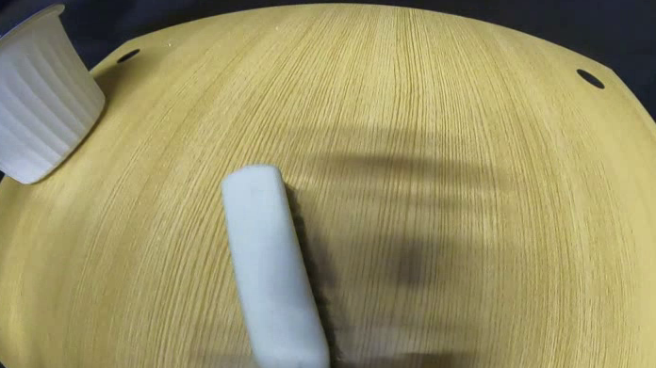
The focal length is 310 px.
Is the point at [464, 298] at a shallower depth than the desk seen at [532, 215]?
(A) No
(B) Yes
B
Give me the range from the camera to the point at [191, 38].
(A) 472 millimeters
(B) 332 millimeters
B
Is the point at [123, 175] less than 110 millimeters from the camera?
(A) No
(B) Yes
A
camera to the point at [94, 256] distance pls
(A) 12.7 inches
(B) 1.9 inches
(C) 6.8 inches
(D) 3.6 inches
C
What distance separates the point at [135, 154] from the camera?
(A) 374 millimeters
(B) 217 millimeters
B
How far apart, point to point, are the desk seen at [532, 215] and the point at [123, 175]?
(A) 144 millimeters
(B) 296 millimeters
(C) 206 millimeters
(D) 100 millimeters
B
